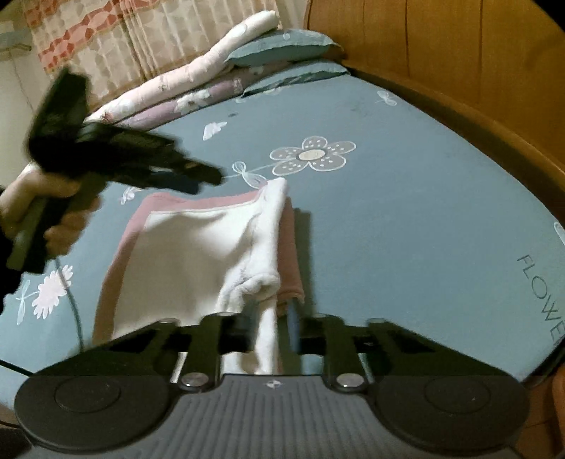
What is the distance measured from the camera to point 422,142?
0.414 meters

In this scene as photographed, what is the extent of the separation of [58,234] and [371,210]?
354 mm

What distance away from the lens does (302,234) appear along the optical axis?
1.078 feet

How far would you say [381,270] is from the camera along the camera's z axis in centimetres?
26.1

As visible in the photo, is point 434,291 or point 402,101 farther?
point 402,101

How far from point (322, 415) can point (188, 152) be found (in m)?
0.688

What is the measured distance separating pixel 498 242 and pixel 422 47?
49.6cm

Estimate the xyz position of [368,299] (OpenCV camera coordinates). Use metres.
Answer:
(0.093, 0.056, 0.242)

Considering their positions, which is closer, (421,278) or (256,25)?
(421,278)

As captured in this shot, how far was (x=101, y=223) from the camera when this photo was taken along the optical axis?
0.506 m

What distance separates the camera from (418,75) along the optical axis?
0.483m

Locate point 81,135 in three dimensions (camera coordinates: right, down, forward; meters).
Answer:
(-0.151, -0.084, 0.152)

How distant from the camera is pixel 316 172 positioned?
1.382 feet

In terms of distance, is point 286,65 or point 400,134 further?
point 286,65

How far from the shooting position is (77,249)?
1.508ft

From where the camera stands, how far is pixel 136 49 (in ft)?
5.842

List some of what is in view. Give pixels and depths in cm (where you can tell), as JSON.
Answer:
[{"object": "blue flowered bedsheet", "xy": [406, 212], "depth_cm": 30.8}, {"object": "curtain", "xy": [124, 35]}, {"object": "folded quilt", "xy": [212, 71], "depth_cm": 89.1}]

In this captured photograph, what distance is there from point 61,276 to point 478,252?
69.7cm
